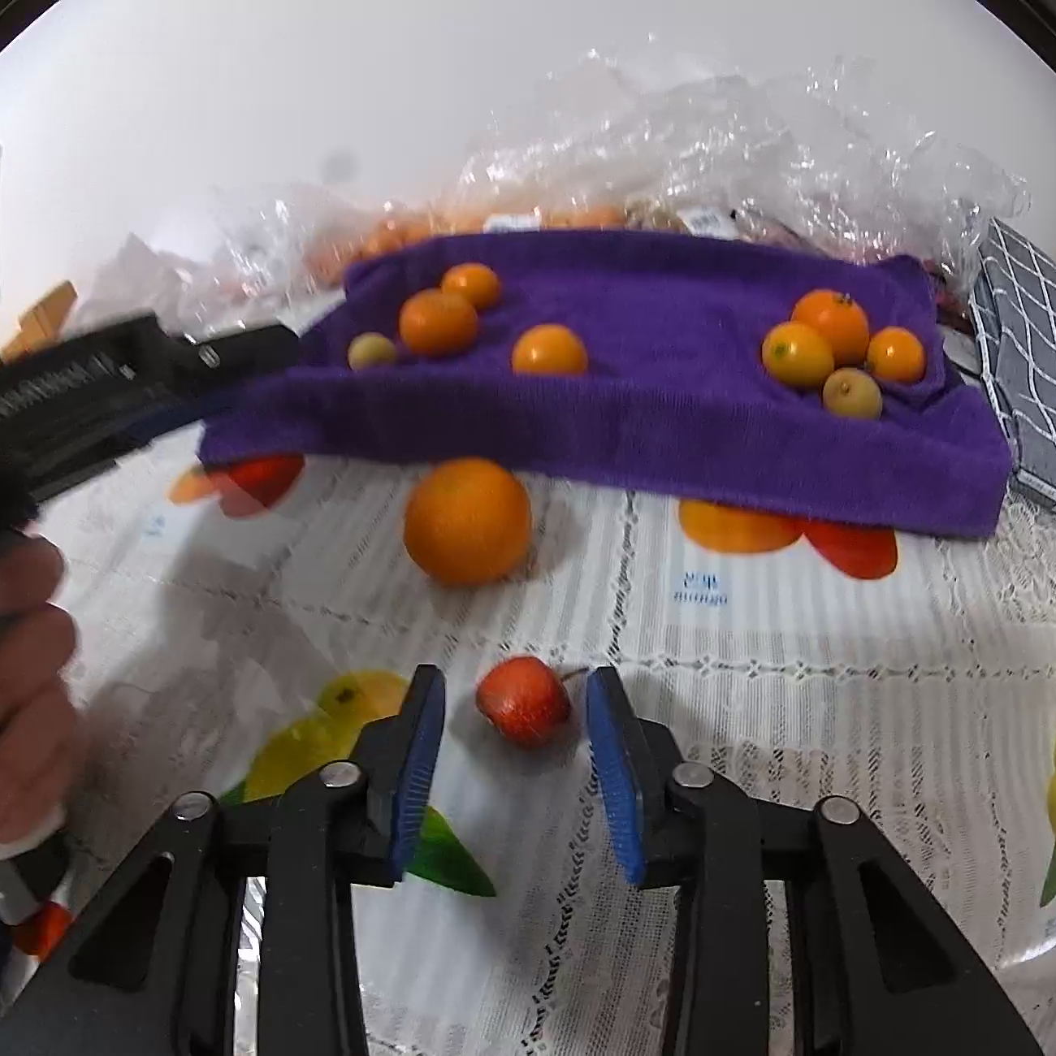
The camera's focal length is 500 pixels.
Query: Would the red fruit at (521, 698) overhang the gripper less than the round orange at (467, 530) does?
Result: Yes.
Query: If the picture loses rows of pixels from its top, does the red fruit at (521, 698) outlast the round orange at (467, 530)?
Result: Yes.
